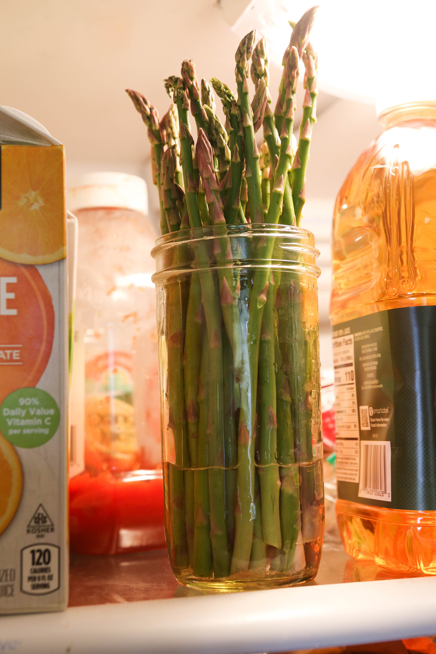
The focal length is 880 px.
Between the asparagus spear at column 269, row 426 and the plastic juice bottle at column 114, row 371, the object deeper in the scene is the plastic juice bottle.
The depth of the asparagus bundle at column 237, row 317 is 40 cm.
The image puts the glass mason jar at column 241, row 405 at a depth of 39 cm.
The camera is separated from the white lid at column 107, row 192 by 53 cm.
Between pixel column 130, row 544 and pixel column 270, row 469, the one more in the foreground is pixel column 270, row 469.
